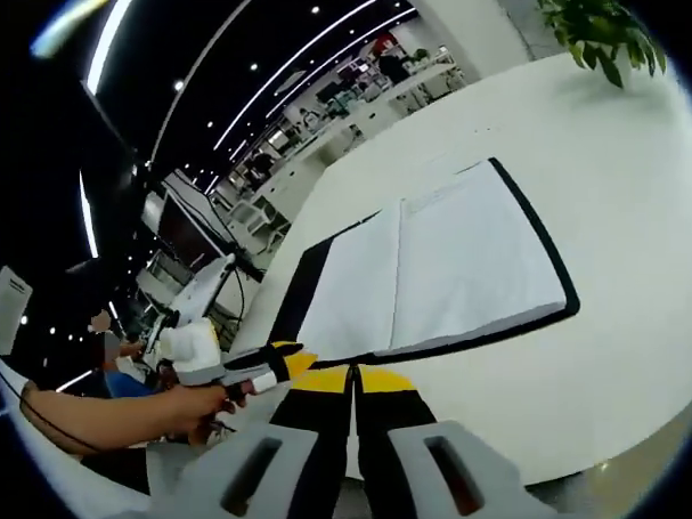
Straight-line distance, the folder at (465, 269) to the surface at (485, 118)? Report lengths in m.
About 0.492 metres.

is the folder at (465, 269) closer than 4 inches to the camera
Nope.

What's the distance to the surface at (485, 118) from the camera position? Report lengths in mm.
About 465 millimetres.

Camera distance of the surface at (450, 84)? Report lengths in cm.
About 349.9 centimetres.

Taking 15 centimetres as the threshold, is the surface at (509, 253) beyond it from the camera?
Yep.

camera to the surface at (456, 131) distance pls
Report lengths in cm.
About 51.6 centimetres.

